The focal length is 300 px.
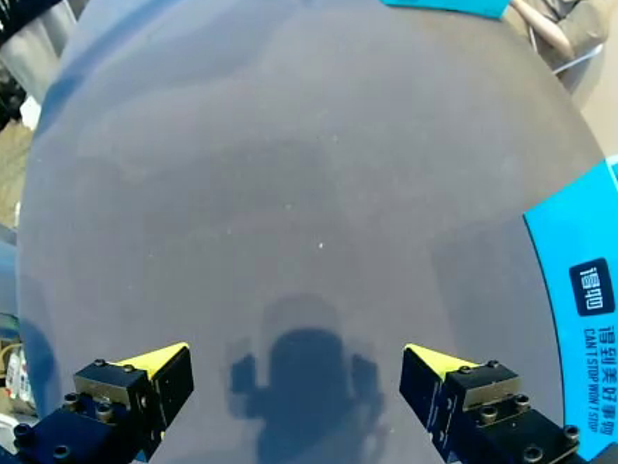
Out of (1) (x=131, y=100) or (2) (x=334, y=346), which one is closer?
(2) (x=334, y=346)

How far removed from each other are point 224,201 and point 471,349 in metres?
0.285

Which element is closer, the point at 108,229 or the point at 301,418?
the point at 301,418

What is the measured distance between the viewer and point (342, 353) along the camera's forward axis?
0.241m

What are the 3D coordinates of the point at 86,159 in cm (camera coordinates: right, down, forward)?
(-28.8, -9.8, 29.5)

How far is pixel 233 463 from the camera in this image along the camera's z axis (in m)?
0.205

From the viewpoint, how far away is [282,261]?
26.3 cm

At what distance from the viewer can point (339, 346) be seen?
24.2 cm

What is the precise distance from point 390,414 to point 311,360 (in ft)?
0.298

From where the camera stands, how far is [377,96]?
0.324 metres

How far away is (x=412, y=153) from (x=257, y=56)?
0.782 ft

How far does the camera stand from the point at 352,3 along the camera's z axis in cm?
39.2

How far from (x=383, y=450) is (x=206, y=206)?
292 millimetres

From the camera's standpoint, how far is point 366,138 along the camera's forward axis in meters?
0.304

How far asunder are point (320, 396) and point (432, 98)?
36.0 centimetres

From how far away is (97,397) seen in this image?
61 millimetres

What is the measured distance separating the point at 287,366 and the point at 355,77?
1.094ft

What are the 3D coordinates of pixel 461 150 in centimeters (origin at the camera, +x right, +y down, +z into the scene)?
(18.0, -9.6, 30.5)

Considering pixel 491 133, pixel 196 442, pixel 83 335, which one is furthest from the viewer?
pixel 491 133

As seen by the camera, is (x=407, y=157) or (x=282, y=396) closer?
(x=282, y=396)

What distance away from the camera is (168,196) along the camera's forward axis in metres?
0.280

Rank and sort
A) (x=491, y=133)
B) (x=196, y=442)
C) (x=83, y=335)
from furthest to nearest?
(x=491, y=133)
(x=83, y=335)
(x=196, y=442)

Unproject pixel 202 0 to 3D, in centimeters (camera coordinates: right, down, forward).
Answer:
(-19.2, -43.6, 39.9)
